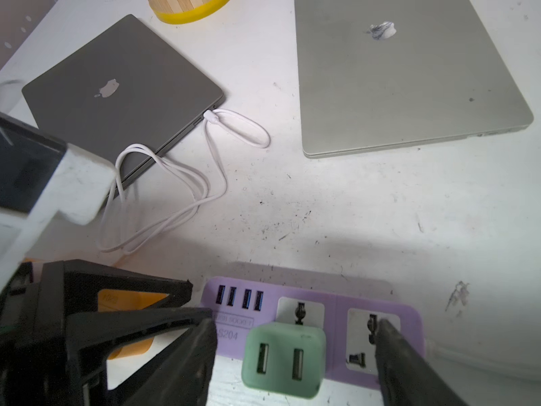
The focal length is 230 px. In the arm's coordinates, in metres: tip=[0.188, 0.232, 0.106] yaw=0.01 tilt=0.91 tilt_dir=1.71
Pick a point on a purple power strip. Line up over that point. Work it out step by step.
Purple power strip: pixel (318, 297)
Spot straight below the gripper: (302, 327)
Gap right in the picture ≈ 0.007 m
Gap up in the picture ≈ 0.017 m
Picture right, in the arm's axes = (cos(yaw), sin(yaw)) = (cos(0.01), sin(0.01)) = (1.000, 0.010)
Picture up, in the arm's axes = (-sin(yaw), cos(yaw)) = (-0.010, 1.000)
Move = gap right × picture right + gap up × picture up = 0.007 × (1.000, 0.010) + 0.017 × (-0.010, 1.000) = (0.007, 0.017) m
New position = tip + move = (0.188, 0.232) + (0.007, 0.017) = (0.195, 0.249) m
Distance to move = √(0.007² + 0.017²) = 0.018 m
Lined up before moving (within 0.02 m)? 0.018 < 0.02, so yes
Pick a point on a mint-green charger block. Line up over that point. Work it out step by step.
Mint-green charger block: pixel (284, 359)
Spot straight below the gripper: (302, 327)
Gap right in the picture ≈ -0.009 m
Gap up in the picture ≈ -0.014 m
Picture right, in the arm's axes = (cos(yaw), sin(yaw)) = (cos(0.01), sin(0.01)) = (1.000, 0.010)
Picture up, in the arm's axes = (-sin(yaw), cos(yaw)) = (-0.010, 1.000)
Move = gap right × picture right + gap up × picture up = -0.009 × (1.000, 0.010) + (-0.014) × (-0.010, 1.000) = (-0.009, -0.014) m
New position = tip + move = (0.188, 0.232) + (-0.009, -0.014) = (0.179, 0.218) m
Distance to move = √((-0.009)² + (-0.014)²) = 0.017 m
Lined up before moving (within 0.02 m)? 0.017 < 0.02, so yes
